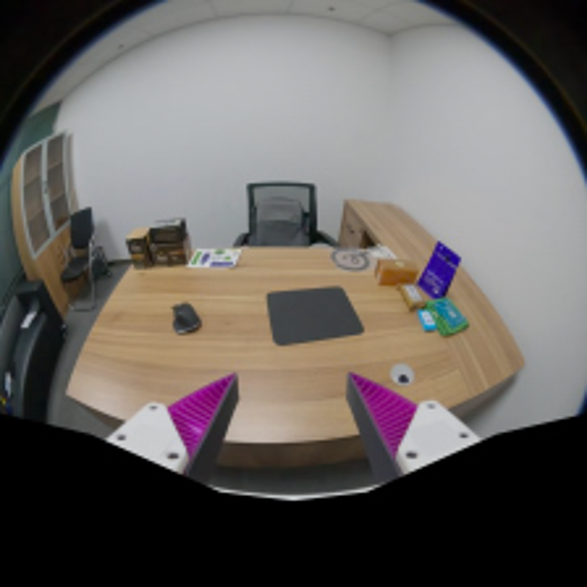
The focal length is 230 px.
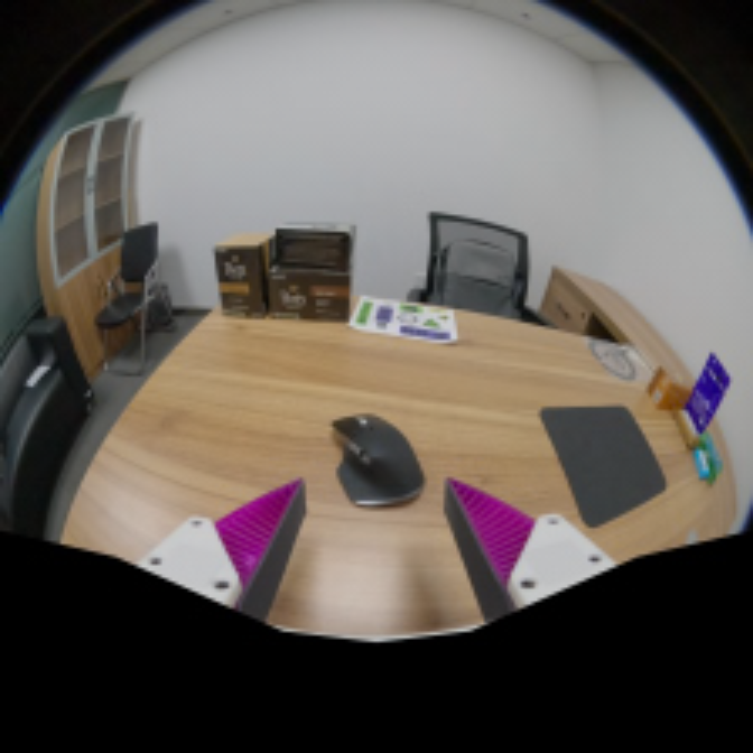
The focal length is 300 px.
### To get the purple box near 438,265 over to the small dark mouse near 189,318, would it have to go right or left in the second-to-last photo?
Left.

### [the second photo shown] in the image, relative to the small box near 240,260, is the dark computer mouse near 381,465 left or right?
Right.

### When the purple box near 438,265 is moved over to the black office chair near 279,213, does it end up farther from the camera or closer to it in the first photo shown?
Farther.

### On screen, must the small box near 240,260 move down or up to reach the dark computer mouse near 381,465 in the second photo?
Down.

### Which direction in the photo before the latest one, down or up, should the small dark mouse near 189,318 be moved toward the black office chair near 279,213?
Up.

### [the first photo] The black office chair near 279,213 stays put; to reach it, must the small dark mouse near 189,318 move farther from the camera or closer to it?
Farther.

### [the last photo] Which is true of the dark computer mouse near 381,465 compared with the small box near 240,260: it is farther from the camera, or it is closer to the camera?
Closer.

